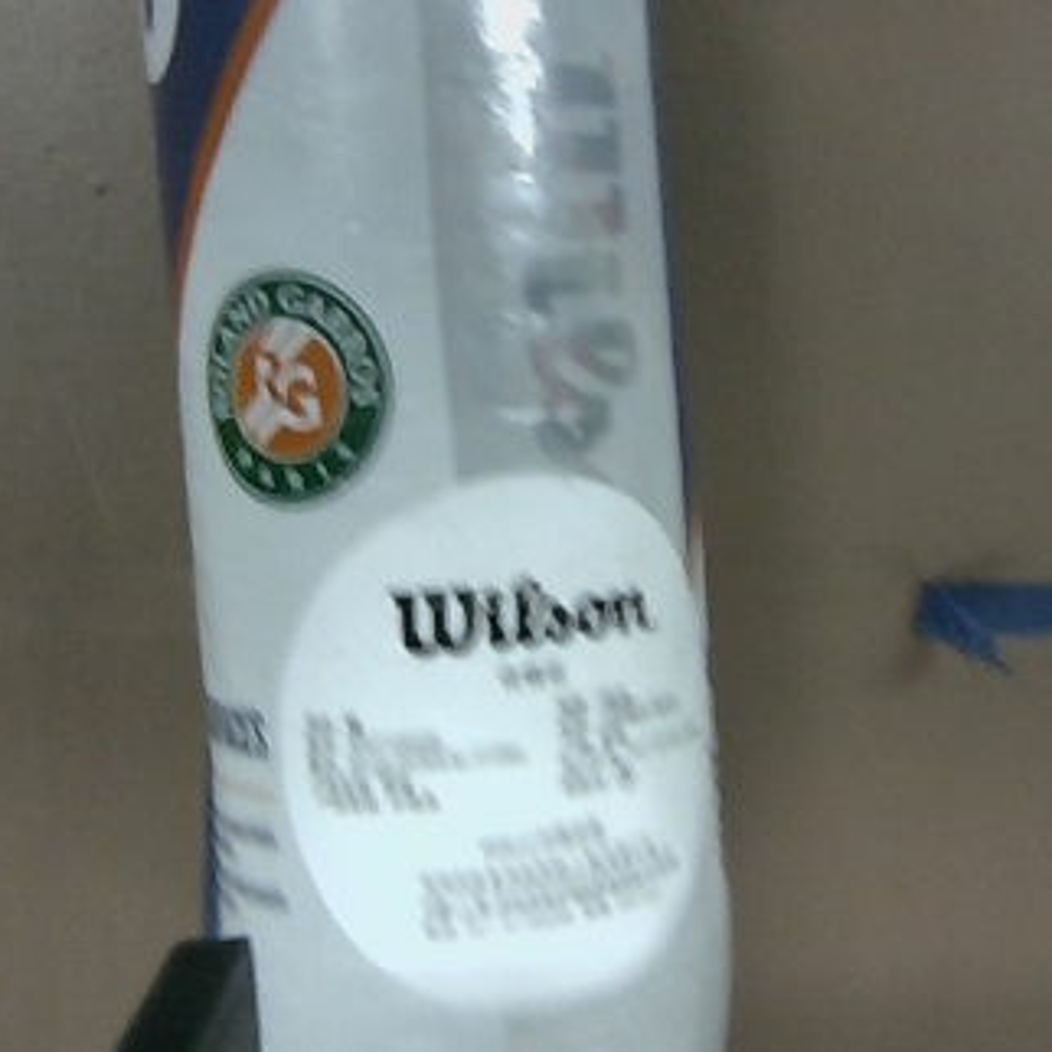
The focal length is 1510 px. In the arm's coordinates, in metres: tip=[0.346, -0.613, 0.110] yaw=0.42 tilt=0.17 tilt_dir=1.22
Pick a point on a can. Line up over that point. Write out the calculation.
Can: at (468, 873)
Where the gripper would land: (651, 870)
Offset right in the picture: about -0.024 m
Offset up in the picture: about 0.002 m
Picture right, in the arm's axes = (cos(yaw), sin(yaw)) = (cos(0.42), sin(0.42)) = (0.913, 0.408)
Picture up, in the arm's axes = (-sin(yaw), cos(yaw)) = (-0.408, 0.913)
Move = offset right * picture right + offset up * picture up = -0.024 * (0.913, 0.408) + 0.002 * (-0.408, 0.913) = (-0.023, -0.008) m
Target = tip + move = (0.346, -0.613) + (-0.023, -0.008) = (0.323, -0.621) m
Distance to move = sqrt((-0.023)^2 + (-0.008)^2) = 0.024 m
Lined up before the move (within 0.02 m)? 0.024 >= 0.02, so no
